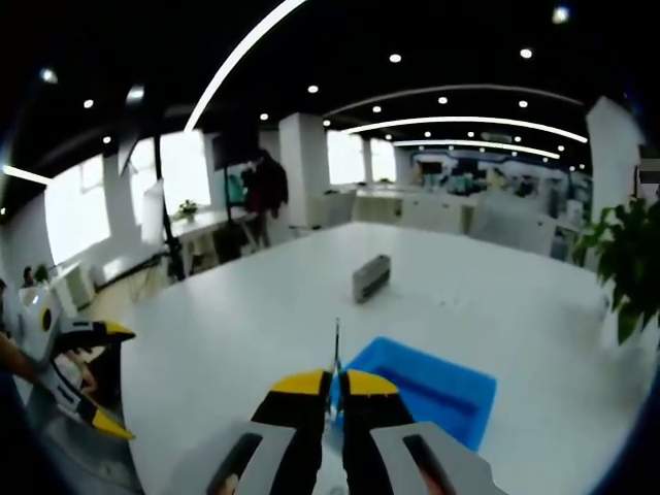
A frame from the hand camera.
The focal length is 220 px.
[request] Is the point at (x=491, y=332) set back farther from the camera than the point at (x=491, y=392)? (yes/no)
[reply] Yes.
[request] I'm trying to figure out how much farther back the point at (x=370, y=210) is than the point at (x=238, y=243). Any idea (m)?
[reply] 1.47 m.
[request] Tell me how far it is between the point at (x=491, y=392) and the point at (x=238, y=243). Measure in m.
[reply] 2.42 m.
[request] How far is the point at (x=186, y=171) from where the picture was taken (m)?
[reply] 3.46 m.
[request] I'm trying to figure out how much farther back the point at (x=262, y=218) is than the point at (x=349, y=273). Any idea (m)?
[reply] 1.82 m.
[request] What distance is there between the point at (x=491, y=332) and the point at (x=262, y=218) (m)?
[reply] 2.45 m.
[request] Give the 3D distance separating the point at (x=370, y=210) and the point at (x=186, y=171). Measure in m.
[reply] 3.79 m.
